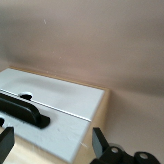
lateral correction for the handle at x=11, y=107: Left
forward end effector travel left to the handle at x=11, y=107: 4 in
